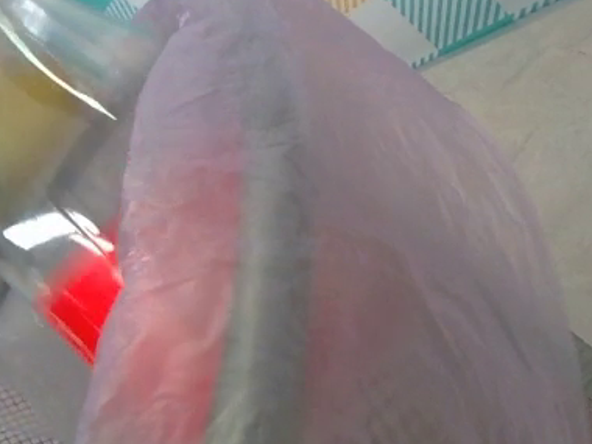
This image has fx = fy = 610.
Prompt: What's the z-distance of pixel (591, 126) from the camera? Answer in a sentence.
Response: From where the picture was taken, pixel (591, 126) is about 0.407 meters away.

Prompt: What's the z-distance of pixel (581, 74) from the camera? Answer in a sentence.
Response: From where the picture was taken, pixel (581, 74) is about 0.437 meters away.

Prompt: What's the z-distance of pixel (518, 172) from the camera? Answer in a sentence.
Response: From where the picture was taken, pixel (518, 172) is about 0.444 meters away.

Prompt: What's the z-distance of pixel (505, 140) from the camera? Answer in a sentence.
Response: From where the picture was taken, pixel (505, 140) is about 0.471 meters away.

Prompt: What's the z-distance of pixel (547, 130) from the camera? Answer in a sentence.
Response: From where the picture was taken, pixel (547, 130) is about 0.440 meters away.

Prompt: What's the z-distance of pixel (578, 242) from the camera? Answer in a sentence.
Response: From where the picture was taken, pixel (578, 242) is about 0.372 meters away.

